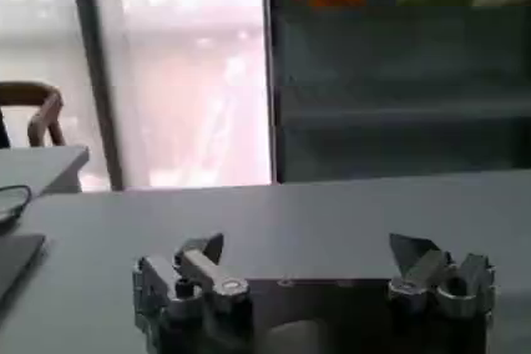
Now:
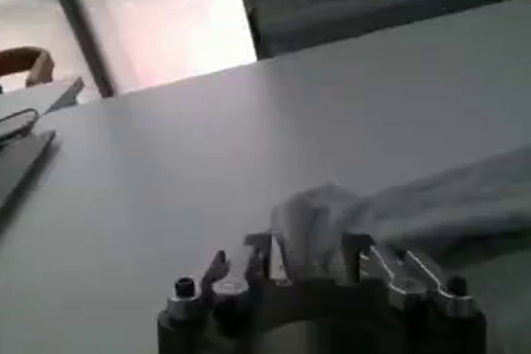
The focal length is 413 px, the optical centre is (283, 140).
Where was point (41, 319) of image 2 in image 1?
out of view
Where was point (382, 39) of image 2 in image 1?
[424, 188]
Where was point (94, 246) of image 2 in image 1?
out of view
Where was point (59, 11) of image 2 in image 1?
[81, 54]
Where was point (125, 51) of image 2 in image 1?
[137, 105]
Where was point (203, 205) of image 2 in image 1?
out of view
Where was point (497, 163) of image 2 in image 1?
out of view
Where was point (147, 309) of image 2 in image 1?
out of view
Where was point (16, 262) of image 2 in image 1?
out of view
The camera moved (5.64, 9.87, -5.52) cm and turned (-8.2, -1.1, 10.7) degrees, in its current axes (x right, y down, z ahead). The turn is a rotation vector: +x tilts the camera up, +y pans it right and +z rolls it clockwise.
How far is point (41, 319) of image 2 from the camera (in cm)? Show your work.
In image 1: out of view, so can't triangulate
Estimated depth ≈ 26.0 cm
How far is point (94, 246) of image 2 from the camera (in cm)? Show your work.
In image 1: out of view, so can't triangulate
Estimated depth ≈ 31.7 cm
